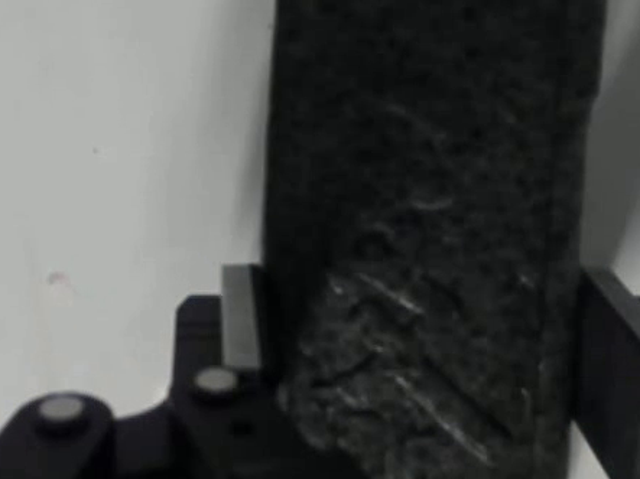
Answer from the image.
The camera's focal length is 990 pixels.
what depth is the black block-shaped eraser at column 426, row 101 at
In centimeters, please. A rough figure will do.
15 cm

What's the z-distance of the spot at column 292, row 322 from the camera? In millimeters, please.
160 mm

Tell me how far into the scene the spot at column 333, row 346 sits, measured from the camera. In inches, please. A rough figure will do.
6 in

